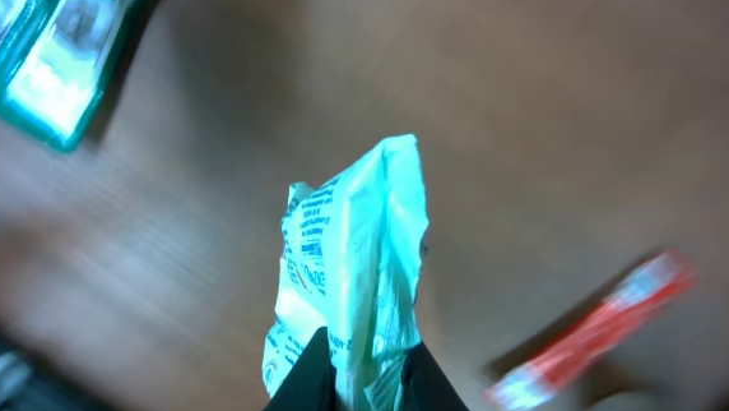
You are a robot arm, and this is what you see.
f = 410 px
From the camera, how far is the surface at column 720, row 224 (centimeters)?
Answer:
Roughly 26.5 centimeters.
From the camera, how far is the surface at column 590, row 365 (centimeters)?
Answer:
Roughly 29.4 centimeters.
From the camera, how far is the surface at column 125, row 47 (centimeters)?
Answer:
Roughly 30.7 centimeters.
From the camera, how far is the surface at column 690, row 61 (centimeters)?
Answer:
Roughly 25.2 centimeters.
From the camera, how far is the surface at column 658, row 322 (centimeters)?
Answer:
Roughly 28.2 centimeters.
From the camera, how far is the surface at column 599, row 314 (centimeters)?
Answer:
Roughly 28.5 centimeters.
